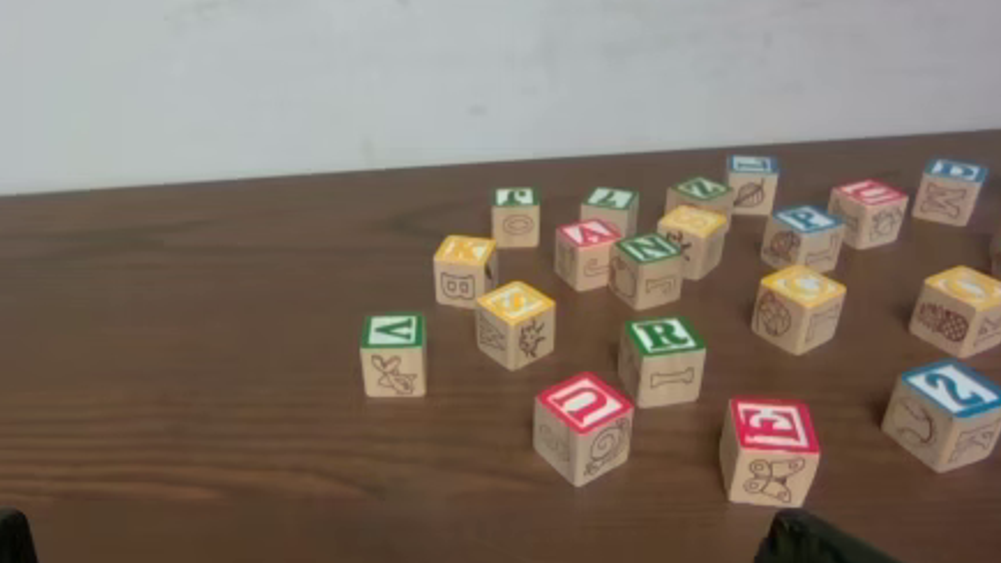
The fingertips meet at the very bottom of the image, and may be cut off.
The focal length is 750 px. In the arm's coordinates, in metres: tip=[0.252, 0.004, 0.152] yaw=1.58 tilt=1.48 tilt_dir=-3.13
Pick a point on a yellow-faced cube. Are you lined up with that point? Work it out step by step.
Yellow-faced cube: pixel (796, 303)
Going straight down, the gripper lands: below the image
Gap right in the image: about 0.189 m
Gap up in the image: about 0.242 m
Image right, in the arm's axes = (cos(yaw), sin(yaw)) = (cos(1.58), sin(1.58)) = (-0.009, 1.000)
Image up, in the arm's axes = (-sin(yaw), cos(yaw)) = (-1.000, -0.009)
Move = gap right * image right + gap up * image up = 0.189 * (-0.009, 1.000) + 0.242 * (-1.000, -0.009) = (-0.244, 0.187) m
Target = tip + move = (0.252, 0.004) + (-0.244, 0.187) = (0.008, 0.191) m
Distance to move = sqrt((-0.244)^2 + 0.187^2) = 0.307 m
Lined up (within 0.02 m)? 0.307 >= 0.02, so no
